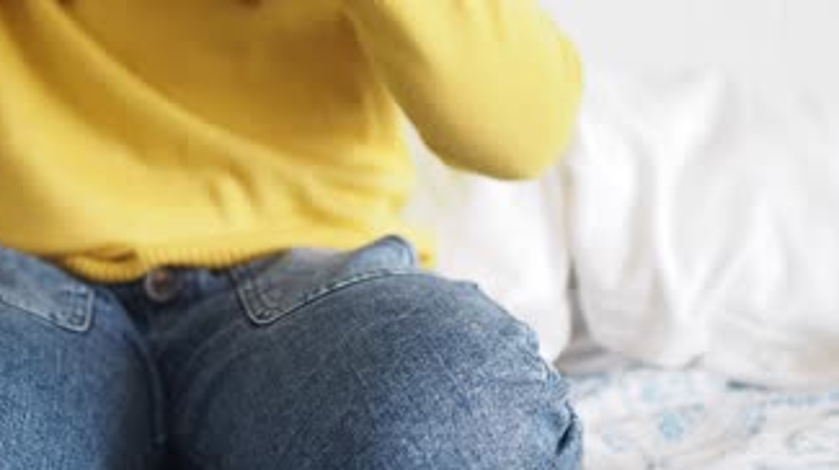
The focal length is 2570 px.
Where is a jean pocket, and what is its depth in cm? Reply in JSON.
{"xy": [316, 275], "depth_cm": 168.2}
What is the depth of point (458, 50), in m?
1.709
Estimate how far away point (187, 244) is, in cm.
176.0
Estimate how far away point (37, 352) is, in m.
1.601
